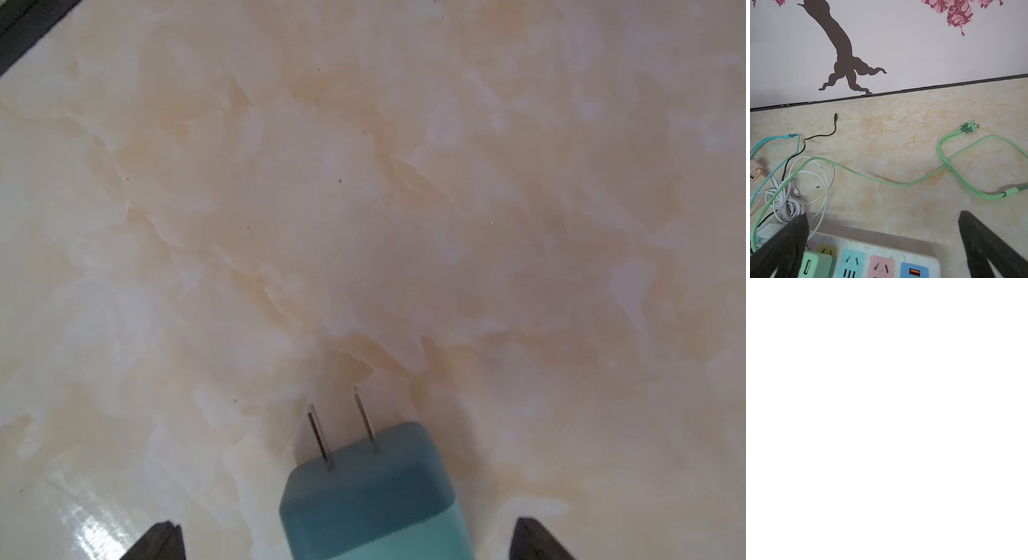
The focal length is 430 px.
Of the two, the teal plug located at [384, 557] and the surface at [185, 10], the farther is the surface at [185, 10].
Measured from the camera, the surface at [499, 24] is 14 cm away.
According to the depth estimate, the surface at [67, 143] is 13 cm from the camera.
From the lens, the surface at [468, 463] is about 13 cm away.
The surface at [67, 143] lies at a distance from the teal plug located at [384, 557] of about 14 cm.
